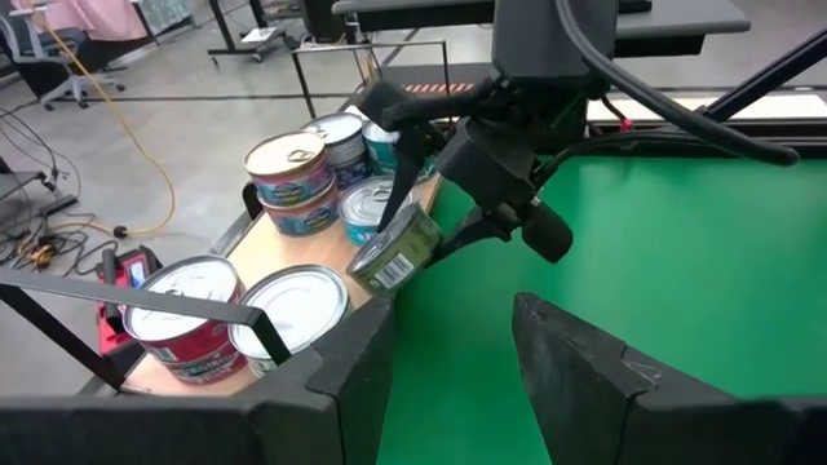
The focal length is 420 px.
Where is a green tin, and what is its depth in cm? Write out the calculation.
Location: (394, 249)
Endpoints: (365, 288), (428, 216)
Apparent size = √((428 − 365)² + (288 − 216)²) = 96 px
Real size ≈ 7.6 cm
Distance = focal length × real size / apparent size = 420 × 7.6 / 96 = 33.2 cm
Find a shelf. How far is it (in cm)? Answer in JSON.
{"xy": [278, 246], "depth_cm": 45.3}
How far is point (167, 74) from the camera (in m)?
4.205
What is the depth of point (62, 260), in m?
2.069
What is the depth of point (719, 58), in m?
2.700
